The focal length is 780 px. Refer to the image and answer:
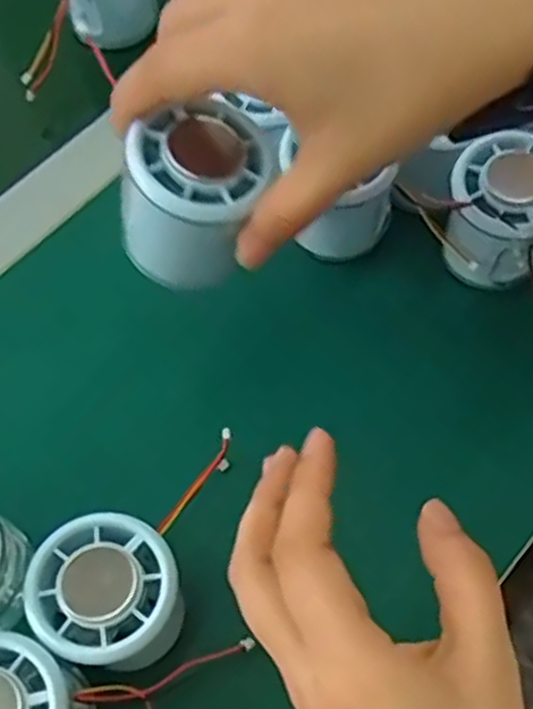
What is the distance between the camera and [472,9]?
0.789 feet

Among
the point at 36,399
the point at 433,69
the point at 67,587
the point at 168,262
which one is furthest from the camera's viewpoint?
the point at 36,399

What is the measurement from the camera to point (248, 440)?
1.485 feet

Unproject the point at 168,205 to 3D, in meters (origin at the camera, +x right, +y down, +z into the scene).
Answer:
(-0.036, -0.054, 0.300)

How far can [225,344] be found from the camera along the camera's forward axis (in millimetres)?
451

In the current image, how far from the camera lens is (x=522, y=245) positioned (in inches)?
14.92

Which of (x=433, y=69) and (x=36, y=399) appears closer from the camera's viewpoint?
(x=433, y=69)

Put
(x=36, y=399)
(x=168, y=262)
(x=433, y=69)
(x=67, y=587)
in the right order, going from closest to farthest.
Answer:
(x=433, y=69)
(x=67, y=587)
(x=168, y=262)
(x=36, y=399)

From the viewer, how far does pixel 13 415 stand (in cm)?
43.2

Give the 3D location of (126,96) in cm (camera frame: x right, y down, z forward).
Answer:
(-5.1, -9.4, 30.3)

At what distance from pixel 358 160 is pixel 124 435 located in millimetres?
235

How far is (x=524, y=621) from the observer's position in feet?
1.637

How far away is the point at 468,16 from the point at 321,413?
253 millimetres

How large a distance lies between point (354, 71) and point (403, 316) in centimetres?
20.1

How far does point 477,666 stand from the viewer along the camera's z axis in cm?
23.1

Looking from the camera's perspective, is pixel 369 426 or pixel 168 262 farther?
pixel 369 426

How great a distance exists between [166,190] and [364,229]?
148 millimetres

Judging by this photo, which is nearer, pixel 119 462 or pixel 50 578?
pixel 50 578

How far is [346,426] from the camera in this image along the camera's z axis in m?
0.453

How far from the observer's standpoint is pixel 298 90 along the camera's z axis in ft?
0.871

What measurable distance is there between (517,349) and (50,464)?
26.7 cm

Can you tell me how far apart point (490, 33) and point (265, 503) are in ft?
0.534

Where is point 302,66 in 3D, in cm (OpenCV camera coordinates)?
(1.2, -9.1, 26.1)
